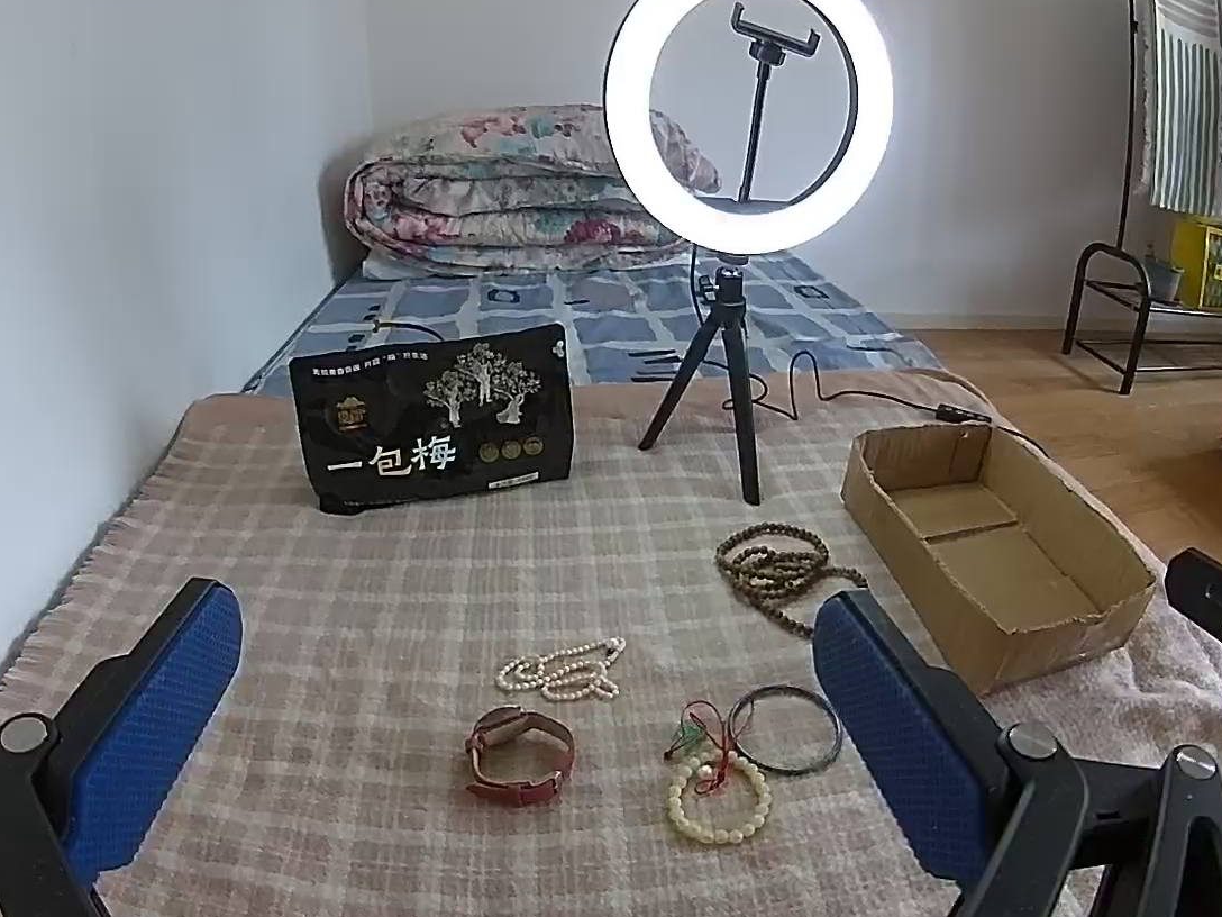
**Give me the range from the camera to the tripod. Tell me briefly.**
The distance between the lens and the tripod is 46.0 centimetres.

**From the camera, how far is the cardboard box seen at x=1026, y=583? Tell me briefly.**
Measured from the camera, the cardboard box seen at x=1026, y=583 is 42.0 centimetres away.

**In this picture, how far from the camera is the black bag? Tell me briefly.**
Seen from the camera, the black bag lies at a depth of 58.0 centimetres.

